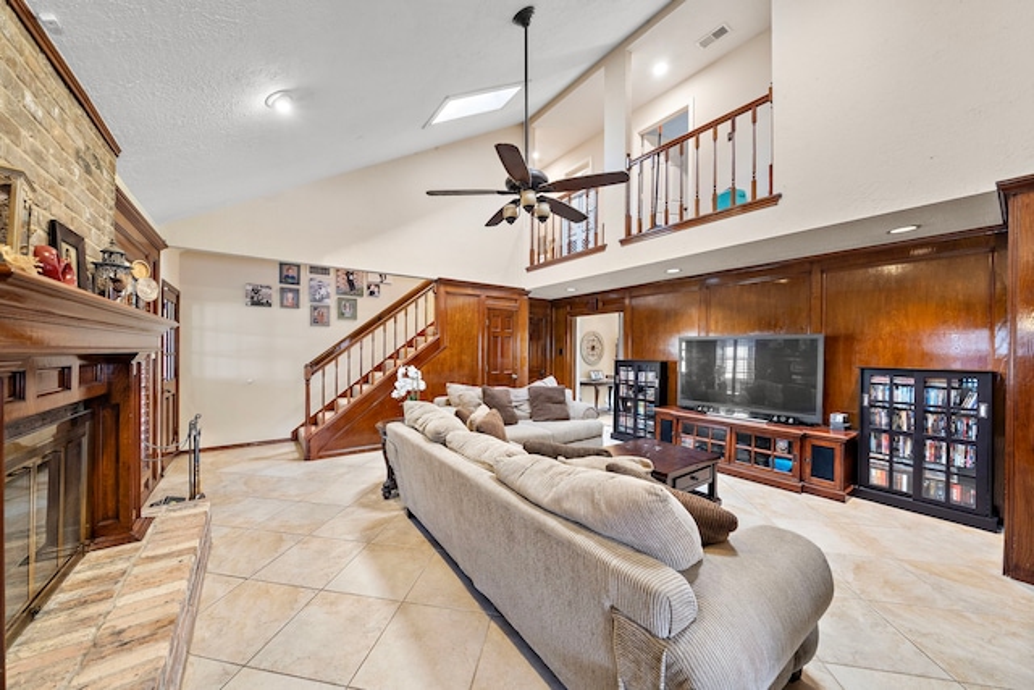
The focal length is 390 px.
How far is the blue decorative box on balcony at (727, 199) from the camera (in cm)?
419.5
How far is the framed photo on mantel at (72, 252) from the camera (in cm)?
174.0
